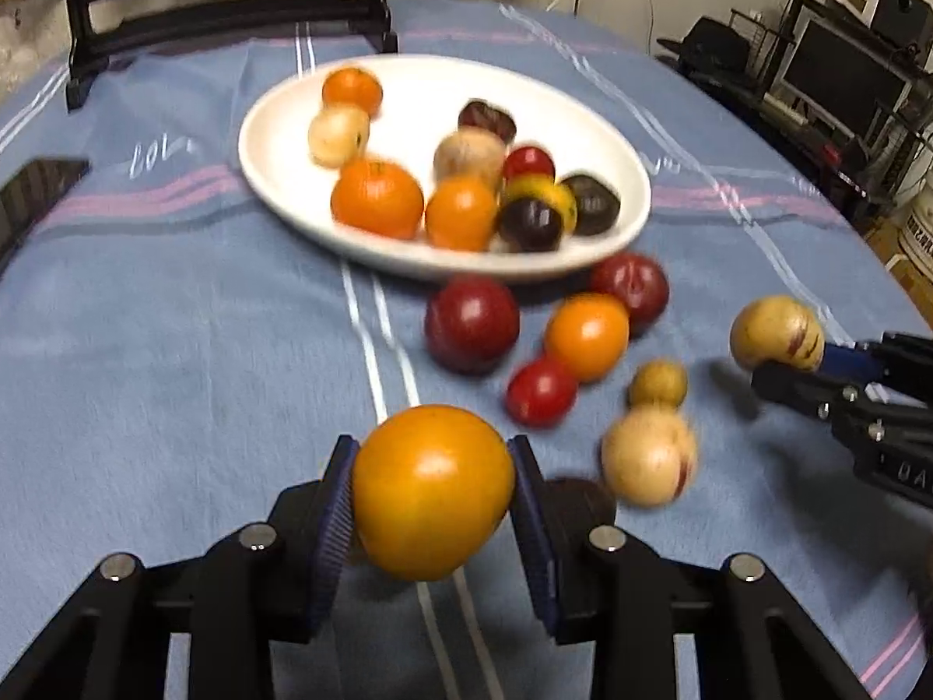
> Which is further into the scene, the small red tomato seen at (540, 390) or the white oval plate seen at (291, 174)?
The white oval plate
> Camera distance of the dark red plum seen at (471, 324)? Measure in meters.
About 0.179 meters
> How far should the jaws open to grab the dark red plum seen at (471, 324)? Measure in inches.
About 1.5 inches
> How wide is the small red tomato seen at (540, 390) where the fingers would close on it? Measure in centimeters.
About 3.0 centimeters
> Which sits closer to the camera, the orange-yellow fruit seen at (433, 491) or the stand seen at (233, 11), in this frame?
The orange-yellow fruit
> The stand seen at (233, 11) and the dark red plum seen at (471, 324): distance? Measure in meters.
About 0.466 meters
